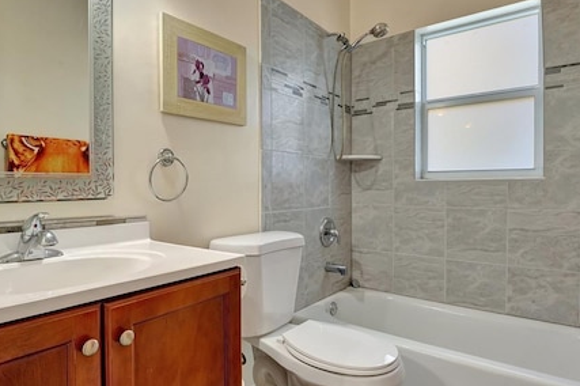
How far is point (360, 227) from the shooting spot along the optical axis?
2663mm

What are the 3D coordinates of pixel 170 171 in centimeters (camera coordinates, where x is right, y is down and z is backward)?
(-49, -9, -143)

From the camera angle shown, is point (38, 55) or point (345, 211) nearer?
point (38, 55)

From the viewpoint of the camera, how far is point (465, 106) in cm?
246

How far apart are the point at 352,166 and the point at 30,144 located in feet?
6.72

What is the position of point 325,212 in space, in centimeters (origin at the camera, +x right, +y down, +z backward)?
(21, 13, -238)

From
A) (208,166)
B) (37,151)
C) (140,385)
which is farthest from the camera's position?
(208,166)

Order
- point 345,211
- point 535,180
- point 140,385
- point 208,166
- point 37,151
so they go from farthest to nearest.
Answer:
1. point 345,211
2. point 535,180
3. point 208,166
4. point 37,151
5. point 140,385

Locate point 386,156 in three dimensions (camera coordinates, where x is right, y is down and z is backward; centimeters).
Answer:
(64, -24, -255)

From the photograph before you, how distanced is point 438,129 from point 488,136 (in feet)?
0.95

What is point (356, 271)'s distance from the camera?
2.68m

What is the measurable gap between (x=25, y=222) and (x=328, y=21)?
84.9 inches

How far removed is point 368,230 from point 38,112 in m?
2.12

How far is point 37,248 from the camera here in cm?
95

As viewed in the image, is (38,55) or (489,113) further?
(489,113)

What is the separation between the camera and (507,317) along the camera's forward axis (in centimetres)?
218

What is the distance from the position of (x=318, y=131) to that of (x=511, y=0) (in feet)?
4.18

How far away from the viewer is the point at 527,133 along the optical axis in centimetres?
227

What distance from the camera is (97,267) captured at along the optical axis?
1022mm

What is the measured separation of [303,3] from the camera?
7.24 feet

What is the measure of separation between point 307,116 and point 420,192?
2.89 ft

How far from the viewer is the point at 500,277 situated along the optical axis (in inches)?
87.3

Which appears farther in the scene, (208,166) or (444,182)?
(444,182)
